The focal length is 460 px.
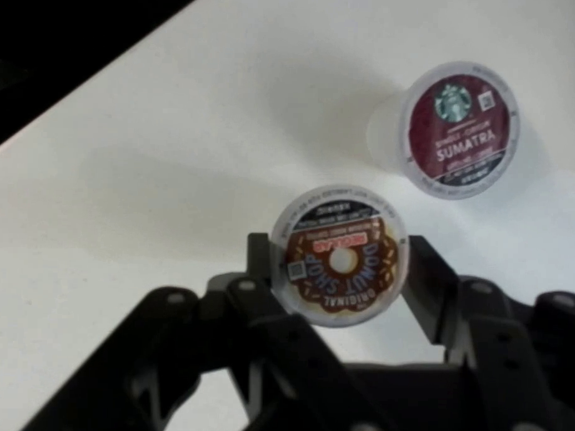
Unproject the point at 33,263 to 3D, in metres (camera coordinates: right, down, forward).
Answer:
(-0.111, 0.021, 0.192)

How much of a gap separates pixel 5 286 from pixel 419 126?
182mm

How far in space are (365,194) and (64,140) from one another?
0.414 feet

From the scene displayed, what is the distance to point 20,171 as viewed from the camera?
0.19m

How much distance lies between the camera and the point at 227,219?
207 millimetres

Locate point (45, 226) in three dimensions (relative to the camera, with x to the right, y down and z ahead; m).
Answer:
(-0.104, 0.005, 0.191)

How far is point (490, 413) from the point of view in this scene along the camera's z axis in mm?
76

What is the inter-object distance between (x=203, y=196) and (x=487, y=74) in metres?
0.12

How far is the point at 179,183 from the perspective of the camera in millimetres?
200

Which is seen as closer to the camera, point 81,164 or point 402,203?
point 81,164

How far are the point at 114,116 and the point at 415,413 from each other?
6.41 inches

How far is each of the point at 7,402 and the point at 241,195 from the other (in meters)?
0.14

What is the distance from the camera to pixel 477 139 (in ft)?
0.57

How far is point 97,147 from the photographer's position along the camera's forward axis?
7.52 inches

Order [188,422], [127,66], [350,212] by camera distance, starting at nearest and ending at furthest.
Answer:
[350,212]
[127,66]
[188,422]

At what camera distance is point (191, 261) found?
0.677 ft

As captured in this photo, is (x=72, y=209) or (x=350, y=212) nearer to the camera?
(x=350, y=212)

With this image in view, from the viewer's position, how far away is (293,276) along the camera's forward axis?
15.9cm

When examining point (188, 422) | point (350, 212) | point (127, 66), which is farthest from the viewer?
point (188, 422)

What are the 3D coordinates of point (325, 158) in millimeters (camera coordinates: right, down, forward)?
(17, -26, 212)

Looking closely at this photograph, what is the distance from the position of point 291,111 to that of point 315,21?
4.0 cm

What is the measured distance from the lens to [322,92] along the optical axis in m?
0.21
